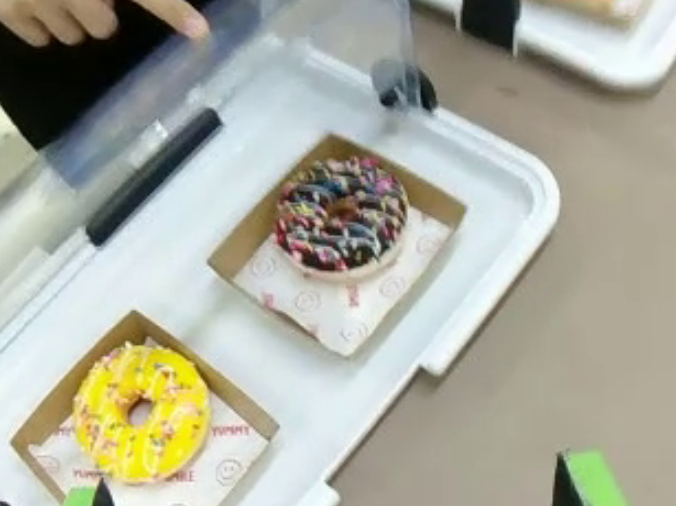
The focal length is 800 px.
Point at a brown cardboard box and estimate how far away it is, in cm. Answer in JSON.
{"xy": [430, 199], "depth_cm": 57.6}
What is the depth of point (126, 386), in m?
0.517
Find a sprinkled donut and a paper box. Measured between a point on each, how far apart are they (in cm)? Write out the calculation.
Sprinkled donut: pixel (342, 210), depth ≈ 55.6 cm
Paper box: pixel (342, 313), depth ≈ 55.6 cm
Offset in the image plane ≈ 7.2 cm
Depth offset = 55.6 − 55.6 = 0.0 cm
Straight-line distance = √(offset in the image plane² + depth offset²) = √(7.2² + 0.0²) = 7.2 cm
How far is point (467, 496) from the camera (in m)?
0.483
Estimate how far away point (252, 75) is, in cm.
43.4
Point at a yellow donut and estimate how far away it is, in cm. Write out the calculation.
Pixel: (153, 375)
Edge pixels: (94, 460), (190, 363)
Apparent size = √((190 − 94)² + (460 − 363)²) = 136 px
True size ≈ 9.2 cm
Distance from the camera = focal length × true size / apparent size = 800 × 9.2 / 136 = 54.1 cm
